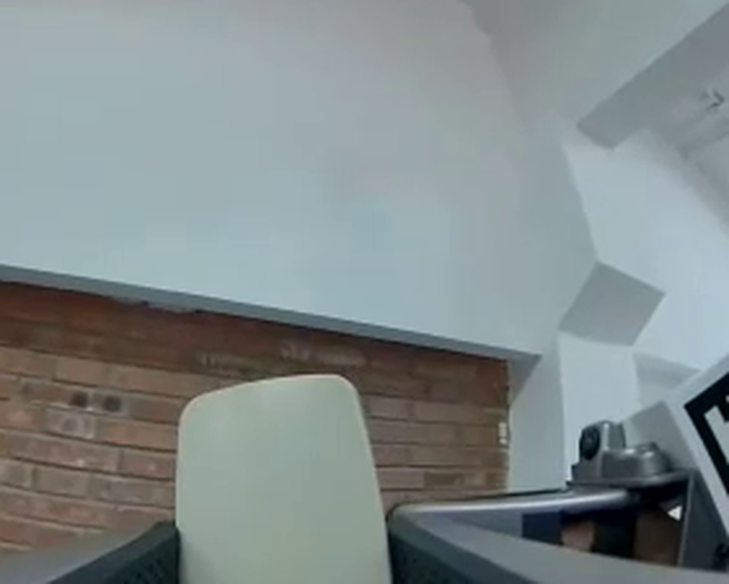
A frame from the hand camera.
Where along the depth axis is the surface at [197, 414], counting from the camera (cm)? Leave out the unit.

8.5

Please tell me the depth of the surface at [585, 262] as seen from the camera. In cm, please. Leave out the unit.

102.4

Ranking the surface at [461, 197] and the surface at [476, 502] by distance from the camera, which comes out farther?

surface at [461, 197]

distance the surface at [321, 249] and the surface at [476, 502]
In cm, please. Leave out the unit.

75.3

What depth would a depth sensor at the camera report for the surface at [321, 249] (cm)? Leave out the unit.

86.9

